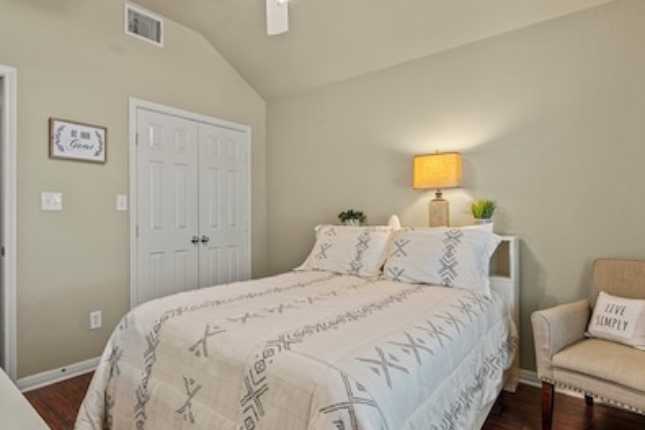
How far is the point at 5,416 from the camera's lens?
0.57m

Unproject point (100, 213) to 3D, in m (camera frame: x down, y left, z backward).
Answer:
(-0.01, 1.70, -2.87)

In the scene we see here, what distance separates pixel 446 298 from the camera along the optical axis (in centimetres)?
226

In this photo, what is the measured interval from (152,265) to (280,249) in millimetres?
1430

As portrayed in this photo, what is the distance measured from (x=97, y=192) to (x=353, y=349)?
2.39m

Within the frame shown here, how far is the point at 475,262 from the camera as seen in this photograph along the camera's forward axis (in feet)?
8.46

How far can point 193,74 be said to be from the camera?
357cm

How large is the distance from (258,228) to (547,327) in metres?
2.82

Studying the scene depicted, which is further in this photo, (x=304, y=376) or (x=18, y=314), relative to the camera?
(x=18, y=314)

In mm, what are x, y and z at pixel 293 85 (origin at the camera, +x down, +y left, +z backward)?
(-1290, 329, -4032)

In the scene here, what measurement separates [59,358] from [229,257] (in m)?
1.71

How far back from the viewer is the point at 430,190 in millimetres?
3372

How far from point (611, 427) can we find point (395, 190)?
78.7 inches

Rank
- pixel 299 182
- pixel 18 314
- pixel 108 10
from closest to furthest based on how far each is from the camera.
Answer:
pixel 18 314 → pixel 108 10 → pixel 299 182

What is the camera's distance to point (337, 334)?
156 centimetres

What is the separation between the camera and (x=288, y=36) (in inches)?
136

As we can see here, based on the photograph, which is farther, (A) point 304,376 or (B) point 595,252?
(B) point 595,252

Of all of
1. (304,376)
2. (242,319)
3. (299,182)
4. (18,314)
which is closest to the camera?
(304,376)

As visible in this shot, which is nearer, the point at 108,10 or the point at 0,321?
the point at 0,321

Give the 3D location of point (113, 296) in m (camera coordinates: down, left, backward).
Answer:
(0.63, 1.64, -2.95)

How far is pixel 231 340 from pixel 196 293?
704 millimetres

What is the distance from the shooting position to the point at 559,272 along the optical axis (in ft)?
9.40

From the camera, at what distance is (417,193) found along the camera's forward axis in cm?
342
